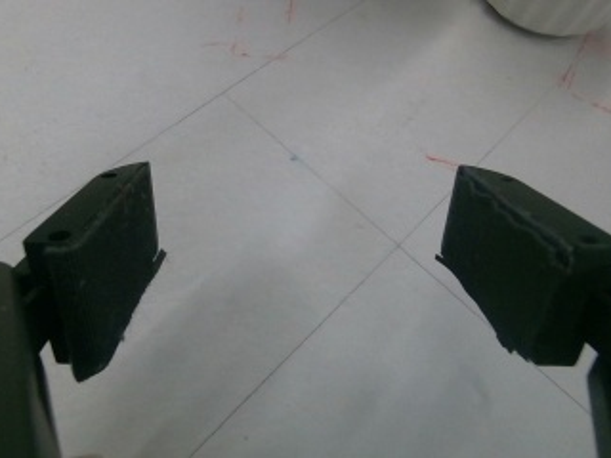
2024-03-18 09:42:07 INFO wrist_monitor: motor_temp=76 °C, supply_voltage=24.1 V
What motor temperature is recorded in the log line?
76 °C
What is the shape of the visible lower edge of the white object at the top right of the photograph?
The visible lower edge is curved.
Is point [447, 117] nearer the camera than point [495, 291], or is it the reverse?
Point [495, 291].
For the log: distance between the table sheet located at [327, 124] and point [86, 325]? A rough figure will do.
121 mm.
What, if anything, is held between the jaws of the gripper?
Nothing.
Distance of point [356, 395] relative to point [342, 149]? A rough figure will do.
88 mm.
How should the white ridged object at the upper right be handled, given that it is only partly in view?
Bring it fully into view, then grip gently.
How far is the table sheet located at [327, 124] from where the picture was taken? A rough figure will do.
166 mm.
